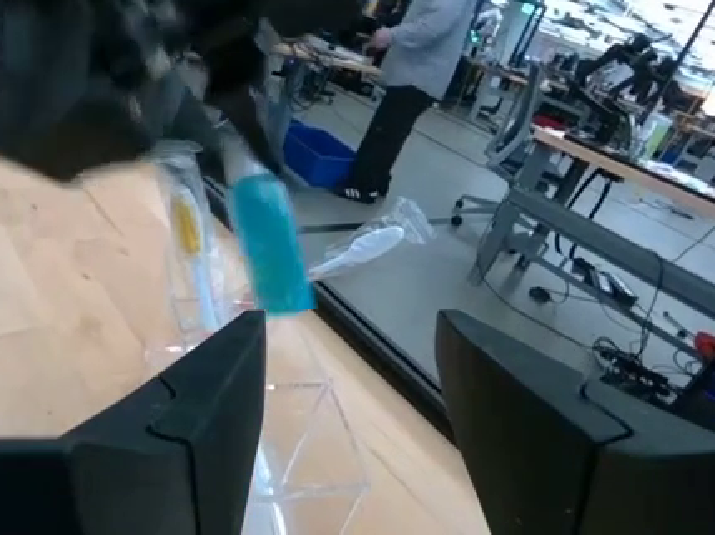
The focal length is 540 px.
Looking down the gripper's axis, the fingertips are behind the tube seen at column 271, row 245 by 6 in.
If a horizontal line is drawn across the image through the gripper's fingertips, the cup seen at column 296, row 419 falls below it.
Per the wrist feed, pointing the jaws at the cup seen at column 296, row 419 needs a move down.
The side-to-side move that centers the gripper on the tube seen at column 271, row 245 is 1 in left.
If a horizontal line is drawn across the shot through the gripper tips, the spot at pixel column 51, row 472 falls below it.
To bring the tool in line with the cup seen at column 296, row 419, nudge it left.
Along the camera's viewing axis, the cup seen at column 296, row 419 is 14 in out.
